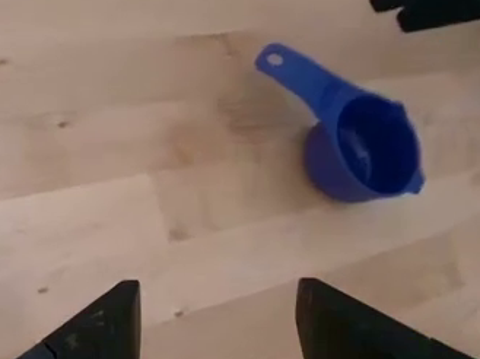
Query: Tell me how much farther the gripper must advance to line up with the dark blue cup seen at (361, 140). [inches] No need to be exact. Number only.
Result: 11
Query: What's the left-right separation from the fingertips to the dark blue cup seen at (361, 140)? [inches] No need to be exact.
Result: right by 5
